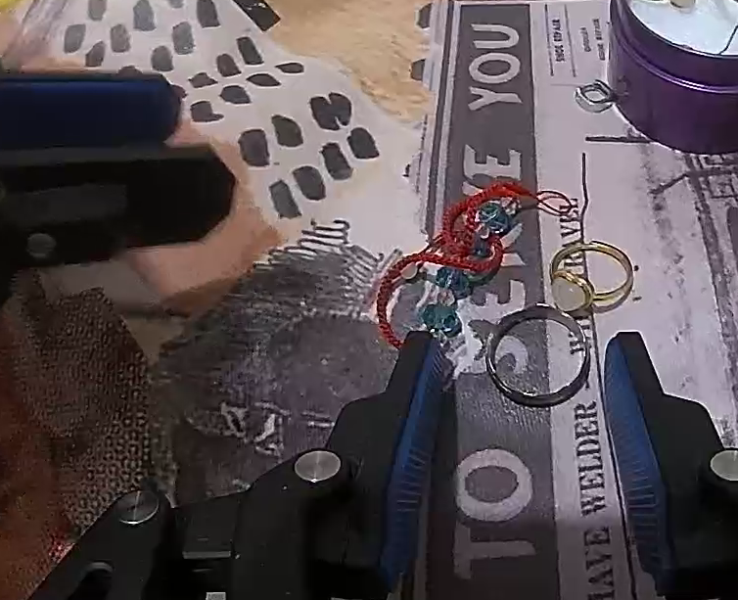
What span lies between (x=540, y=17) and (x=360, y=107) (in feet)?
0.240

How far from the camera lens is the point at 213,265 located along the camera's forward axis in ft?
0.435

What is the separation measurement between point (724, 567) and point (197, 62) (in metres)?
0.182

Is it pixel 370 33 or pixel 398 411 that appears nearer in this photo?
pixel 398 411

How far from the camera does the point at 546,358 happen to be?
124mm

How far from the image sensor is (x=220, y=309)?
0.129 meters

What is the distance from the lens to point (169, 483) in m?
0.113

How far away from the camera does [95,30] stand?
17.2 centimetres

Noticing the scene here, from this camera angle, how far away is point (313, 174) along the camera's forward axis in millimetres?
154

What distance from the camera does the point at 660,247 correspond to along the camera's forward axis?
0.128 meters

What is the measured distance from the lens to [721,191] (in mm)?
132

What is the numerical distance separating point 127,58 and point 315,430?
0.128m

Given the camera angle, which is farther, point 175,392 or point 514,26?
point 514,26

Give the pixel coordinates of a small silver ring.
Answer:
(594, 93)

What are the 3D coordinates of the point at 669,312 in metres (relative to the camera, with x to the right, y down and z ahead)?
(0.064, 0.004, 0.119)

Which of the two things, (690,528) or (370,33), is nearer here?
(690,528)

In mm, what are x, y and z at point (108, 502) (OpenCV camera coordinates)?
(-53, 40, 107)

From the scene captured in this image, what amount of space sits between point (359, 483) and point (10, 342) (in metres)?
0.091
